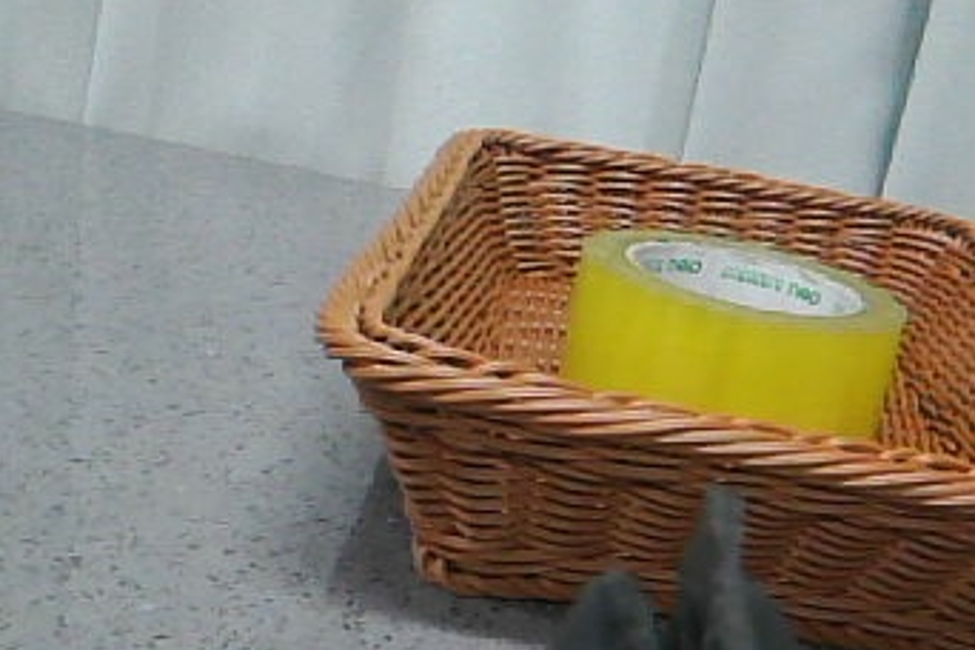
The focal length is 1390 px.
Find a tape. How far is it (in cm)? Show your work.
Location: (725, 326)
Edges: (575, 295), (893, 362)
Size in the image = √((893 − 575)² + (362 − 295)²) = 325 px
Real size ≈ 10.4 cm
Distance = focal length × real size / size in the image = 1390 × 10.4 / 325 = 44.5 cm
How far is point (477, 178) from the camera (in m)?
0.58
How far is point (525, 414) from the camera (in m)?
0.30
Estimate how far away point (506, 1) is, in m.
0.75
